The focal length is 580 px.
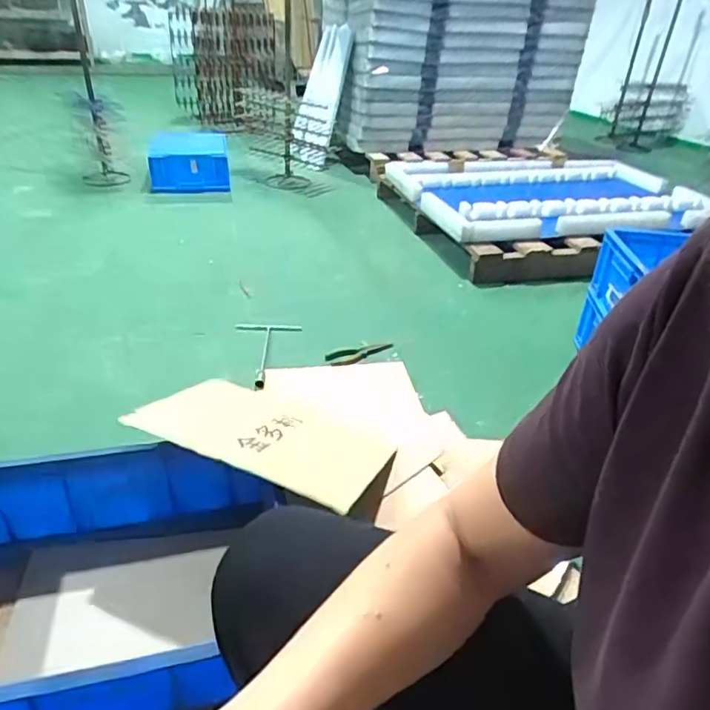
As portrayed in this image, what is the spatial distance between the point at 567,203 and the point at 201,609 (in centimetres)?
213.8

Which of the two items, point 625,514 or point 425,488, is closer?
point 625,514

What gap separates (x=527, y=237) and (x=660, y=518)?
2.019 m

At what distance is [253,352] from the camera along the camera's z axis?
72.67 inches

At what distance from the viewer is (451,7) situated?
2486mm

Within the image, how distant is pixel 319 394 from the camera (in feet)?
4.877

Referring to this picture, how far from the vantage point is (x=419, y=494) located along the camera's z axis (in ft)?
3.190

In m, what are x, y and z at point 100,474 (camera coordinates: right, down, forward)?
(-0.407, 0.191, 0.920)

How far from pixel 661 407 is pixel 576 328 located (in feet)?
5.229

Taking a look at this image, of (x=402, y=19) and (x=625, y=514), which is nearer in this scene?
(x=625, y=514)

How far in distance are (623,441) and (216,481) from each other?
848 mm

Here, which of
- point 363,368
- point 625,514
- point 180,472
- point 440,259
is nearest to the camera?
point 625,514

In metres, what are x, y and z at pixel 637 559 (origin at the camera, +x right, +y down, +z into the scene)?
(0.114, 0.083, 0.232)

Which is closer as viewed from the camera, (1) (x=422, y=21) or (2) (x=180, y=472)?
(2) (x=180, y=472)

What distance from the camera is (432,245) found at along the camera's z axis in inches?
95.27

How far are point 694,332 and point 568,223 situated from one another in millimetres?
2124

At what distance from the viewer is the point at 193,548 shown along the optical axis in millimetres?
976

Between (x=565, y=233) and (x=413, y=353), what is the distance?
932mm

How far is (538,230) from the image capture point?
2.126 meters

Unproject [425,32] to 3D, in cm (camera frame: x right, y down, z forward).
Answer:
(31.3, -144.1, 257.9)

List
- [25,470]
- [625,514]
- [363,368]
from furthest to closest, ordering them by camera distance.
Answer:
[363,368]
[25,470]
[625,514]

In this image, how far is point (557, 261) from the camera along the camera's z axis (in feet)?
6.783

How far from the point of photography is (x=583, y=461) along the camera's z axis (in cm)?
31.6
